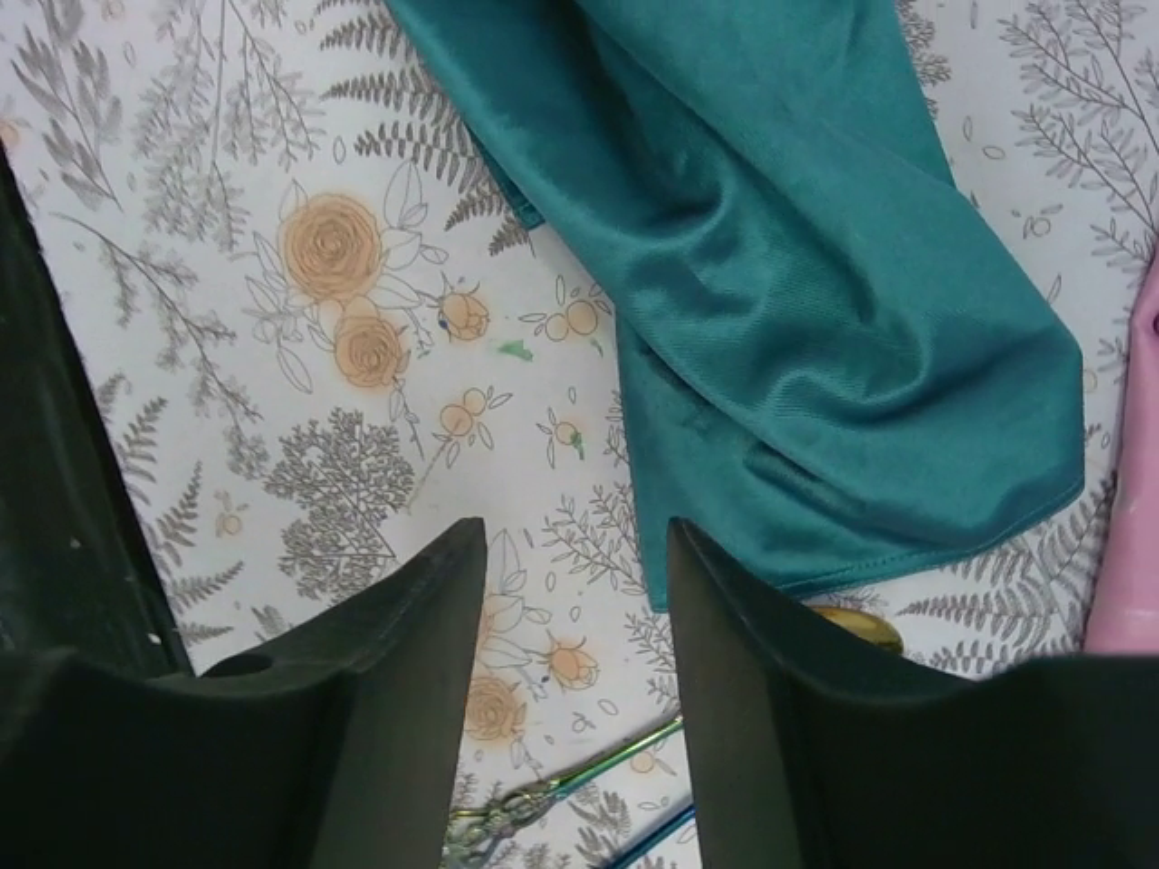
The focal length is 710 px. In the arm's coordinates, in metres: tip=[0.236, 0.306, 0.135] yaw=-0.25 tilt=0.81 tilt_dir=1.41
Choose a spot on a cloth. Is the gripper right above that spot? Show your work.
Cloth: pixel (835, 335)
Where the gripper would land: (608, 474)
Gap right in the image ~ 0.074 m
Gap up in the image ~ 0.049 m
Image right, in the arm's axes = (cos(yaw), sin(yaw)) = (cos(-0.25), sin(-0.25)) = (0.969, -0.247)
Image up, in the arm's axes = (-sin(yaw), cos(yaw)) = (0.247, 0.969)
Move = gap right * image right + gap up * image up = 0.074 * (0.969, -0.247) + 0.049 * (0.247, 0.969) = (0.084, 0.029) m
Goal = tip + move = (0.236, 0.306) + (0.084, 0.029) = (0.320, 0.335) m
Length of the move = sqrt(0.084**2 + 0.029**2) = 0.089 m
Lined up (within 0.02 m)? 0.089 >= 0.02, so no
